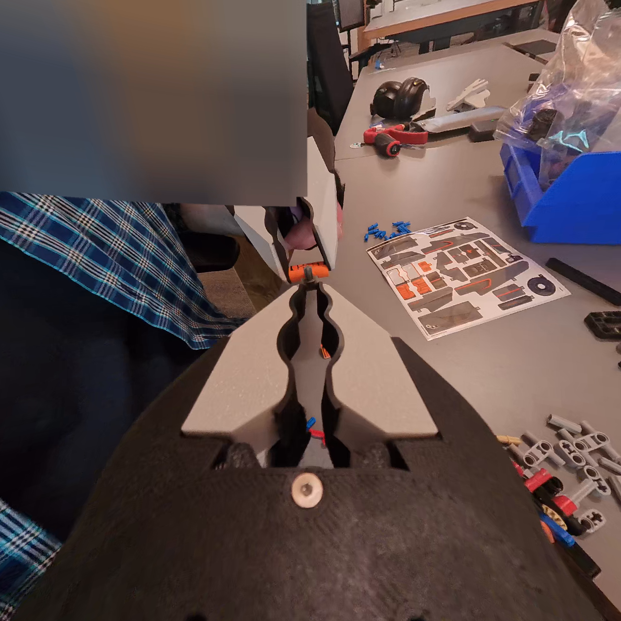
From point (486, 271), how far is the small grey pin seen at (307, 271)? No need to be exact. 24cm
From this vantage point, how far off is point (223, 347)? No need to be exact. 9cm
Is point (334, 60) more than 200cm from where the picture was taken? No
